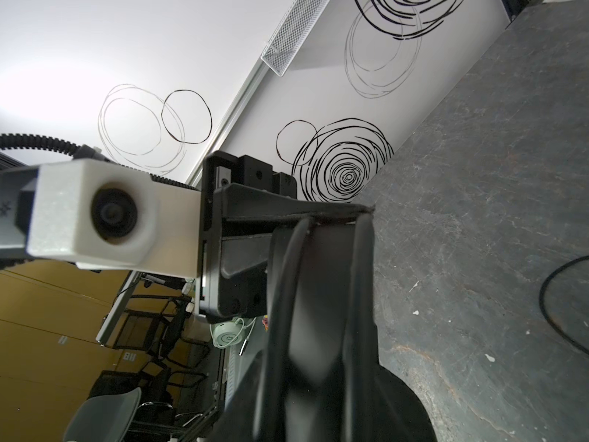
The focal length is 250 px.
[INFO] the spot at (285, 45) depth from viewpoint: 0.520 metres
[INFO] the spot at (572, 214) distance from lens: 0.305 metres
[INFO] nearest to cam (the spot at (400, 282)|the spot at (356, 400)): The spot at (356, 400)
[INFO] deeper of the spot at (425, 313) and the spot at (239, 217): The spot at (425, 313)
